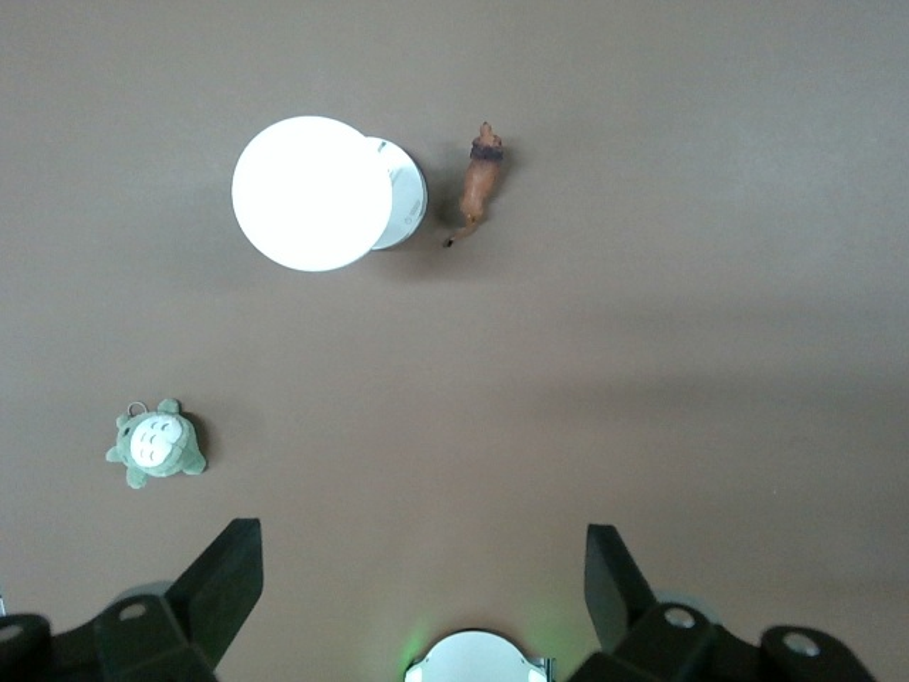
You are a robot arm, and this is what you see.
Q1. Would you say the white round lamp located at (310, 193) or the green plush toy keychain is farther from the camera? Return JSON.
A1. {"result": "green plush toy keychain"}

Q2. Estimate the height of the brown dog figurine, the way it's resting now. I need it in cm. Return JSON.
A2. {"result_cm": 7}

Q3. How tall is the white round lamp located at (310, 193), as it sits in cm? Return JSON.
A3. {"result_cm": 24}

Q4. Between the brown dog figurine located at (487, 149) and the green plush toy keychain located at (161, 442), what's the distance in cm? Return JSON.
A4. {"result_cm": 49}

